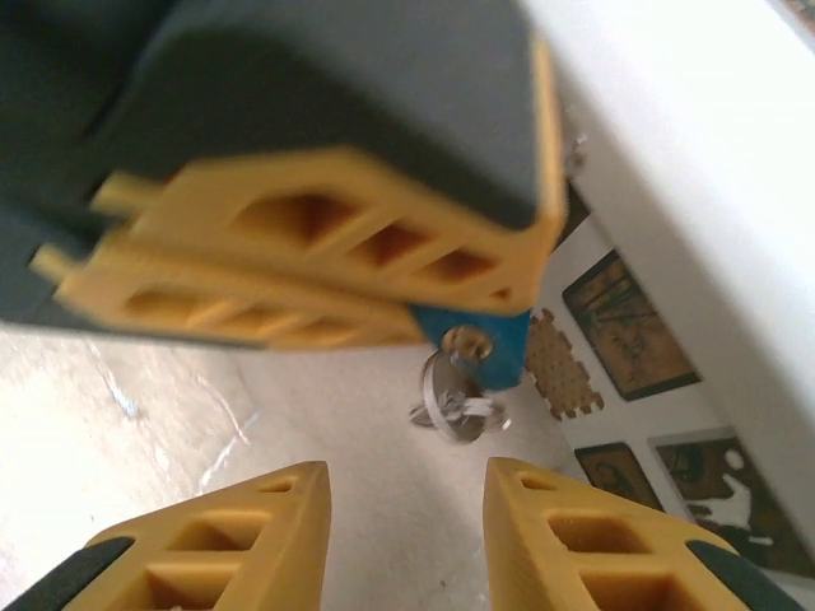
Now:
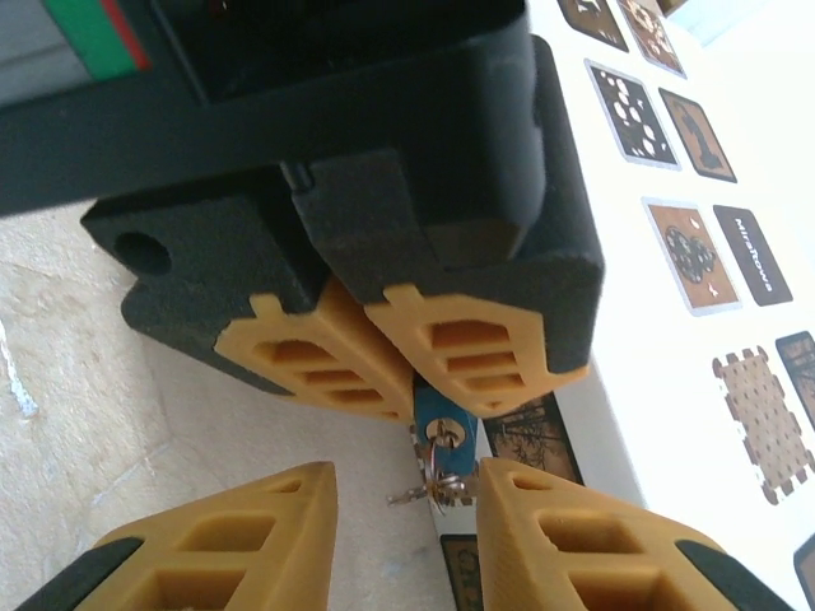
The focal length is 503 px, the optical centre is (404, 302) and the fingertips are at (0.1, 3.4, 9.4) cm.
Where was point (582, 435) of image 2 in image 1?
[674, 304]
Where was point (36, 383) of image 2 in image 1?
[132, 387]
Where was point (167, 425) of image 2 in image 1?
[251, 398]
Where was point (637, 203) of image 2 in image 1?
out of view
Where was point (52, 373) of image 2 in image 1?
[143, 375]
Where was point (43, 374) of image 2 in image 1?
[136, 378]
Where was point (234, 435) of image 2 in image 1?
[319, 393]
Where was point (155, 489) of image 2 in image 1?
[255, 458]
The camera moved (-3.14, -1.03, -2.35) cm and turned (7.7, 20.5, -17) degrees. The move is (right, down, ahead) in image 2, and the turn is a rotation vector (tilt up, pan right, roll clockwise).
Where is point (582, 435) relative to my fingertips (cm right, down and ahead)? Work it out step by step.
In image 1: (674, 304)
Lens distortion: small
With the camera's turn undone = (674, 304) rotated by (-7.7, -20.5, 17) degrees = (457, 415)
Parallax in x = 457 - 582 = -125 px
Pixels from centre = 457 - 404 = 53 px
Depth = (focal length * move right - pixels from centre * move ahead) / parallax = (503 * (-3.14) - 53 * (-2.35)) / (-125) = (-1579.42 - (-124.55)) / (-125) = -1454.87 / (-125) = 11.6 cm
Right of the camera = (x - centre x) * depth / focal length = (582 - 404) * 11.6 / 503 = 4.1 cm
Down from the camera = (y - centre y) * depth / focal length = (435 - 302) * 11.6 / 503 = 3.1 cm
From the fingertips = (right, down, depth) - fingertips = (4.1, 3.1, 11.6) - (0.1, 3.4, 9.4) = (4.0, -0.3, 2.2) cm
Is that point where the fingertips would close? no
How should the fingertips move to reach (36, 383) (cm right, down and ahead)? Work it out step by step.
In image 1: (132, 387)
Lens distortion: small
With the camera's turn undone = (132, 387) rotated by (-7.7, -20.5, 17) degrees = (-217, 351)
Parallax in x = -217 - 36 = -253 px
Pixels from centre = -217 - 404 = -621 px
Depth = (focal length * move right - pixels from centre * move ahead) / parallax = (503 * (-3.14) - (-621) * (-2.35)) / (-253) = (-1579.42 - 1459.35) / (-253) = -3038.77 / (-253) = 12.0 cm
Right of the camera = (x - centre x) * depth / focal length = (36 - 404) * 12.0 / 503 = -8.8 cm
Down from the camera = (y - centre y) * depth / focal length = (383 - 302) * 12.0 / 503 = 1.9 cm
From the fingertips = (right, down, depth) - fingertips = (-8.8, 1.9, 12.0) - (0.1, 3.4, 9.4) = (-8.9, -1.5, 2.6) cm
Is that point where the fingertips would close? no
